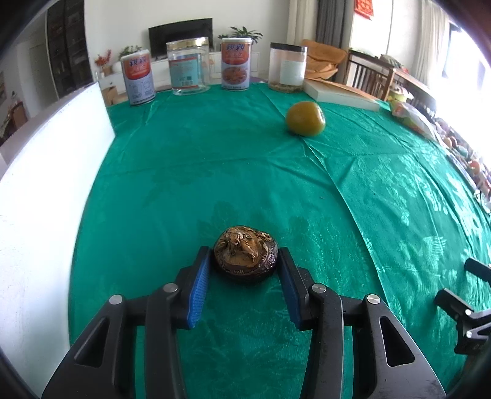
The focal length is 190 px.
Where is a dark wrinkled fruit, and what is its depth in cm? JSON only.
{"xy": [246, 252], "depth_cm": 10.2}
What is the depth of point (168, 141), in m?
0.220
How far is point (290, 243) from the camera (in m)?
0.134
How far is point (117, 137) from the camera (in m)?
0.236
